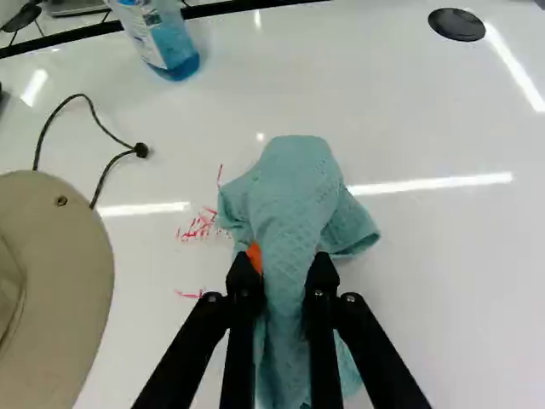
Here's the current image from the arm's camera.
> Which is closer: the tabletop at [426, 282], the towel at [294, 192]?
The towel
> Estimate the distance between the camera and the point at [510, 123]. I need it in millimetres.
~246 millimetres
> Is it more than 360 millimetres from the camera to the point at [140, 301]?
No
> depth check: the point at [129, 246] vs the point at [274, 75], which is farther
The point at [274, 75]
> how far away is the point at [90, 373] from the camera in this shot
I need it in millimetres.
~177 millimetres
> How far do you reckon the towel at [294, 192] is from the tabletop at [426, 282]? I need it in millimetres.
~165 millimetres
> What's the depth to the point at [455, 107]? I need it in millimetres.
~258 millimetres
